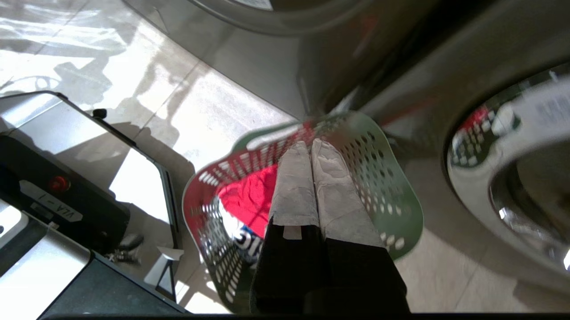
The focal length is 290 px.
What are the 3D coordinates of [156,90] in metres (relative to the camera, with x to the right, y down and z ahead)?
(-0.343, -0.185, 0.761)

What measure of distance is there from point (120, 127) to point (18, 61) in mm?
313

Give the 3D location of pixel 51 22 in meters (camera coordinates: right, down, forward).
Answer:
(-0.621, -0.369, 0.763)

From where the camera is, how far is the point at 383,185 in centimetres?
58.4

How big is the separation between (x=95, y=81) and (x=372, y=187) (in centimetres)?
74.5

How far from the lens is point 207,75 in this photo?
77.6cm

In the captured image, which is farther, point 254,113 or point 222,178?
point 254,113

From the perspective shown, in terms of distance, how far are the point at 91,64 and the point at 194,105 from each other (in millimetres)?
291

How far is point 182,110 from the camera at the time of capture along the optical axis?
2.511 ft

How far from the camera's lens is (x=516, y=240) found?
477 mm

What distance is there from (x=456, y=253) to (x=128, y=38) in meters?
1.06

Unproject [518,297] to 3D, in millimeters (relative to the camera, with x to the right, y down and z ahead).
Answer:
(632, 372, 780)

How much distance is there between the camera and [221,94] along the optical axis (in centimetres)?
77.7

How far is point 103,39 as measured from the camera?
764 millimetres

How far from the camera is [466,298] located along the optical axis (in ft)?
2.52

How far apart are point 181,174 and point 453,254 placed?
0.76m

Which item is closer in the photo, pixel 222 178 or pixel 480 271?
pixel 222 178

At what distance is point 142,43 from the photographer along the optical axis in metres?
0.77

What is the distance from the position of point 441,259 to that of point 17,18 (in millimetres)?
1293

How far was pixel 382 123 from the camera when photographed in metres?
0.51

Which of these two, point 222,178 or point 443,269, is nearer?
point 222,178
